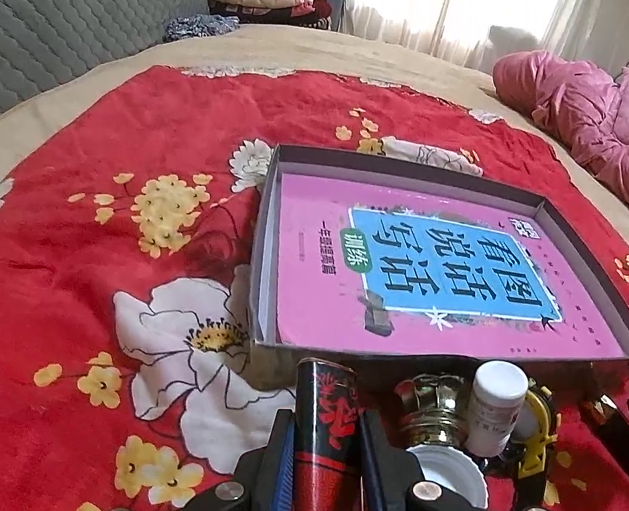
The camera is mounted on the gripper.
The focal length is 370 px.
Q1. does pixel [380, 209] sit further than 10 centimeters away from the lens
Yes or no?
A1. yes

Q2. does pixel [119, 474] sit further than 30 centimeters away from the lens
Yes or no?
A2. no

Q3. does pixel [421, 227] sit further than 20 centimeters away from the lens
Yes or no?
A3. yes

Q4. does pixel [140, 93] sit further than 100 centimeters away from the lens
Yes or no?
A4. no

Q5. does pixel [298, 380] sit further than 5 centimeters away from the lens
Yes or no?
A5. yes

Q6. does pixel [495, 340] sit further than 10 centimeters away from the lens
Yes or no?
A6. yes

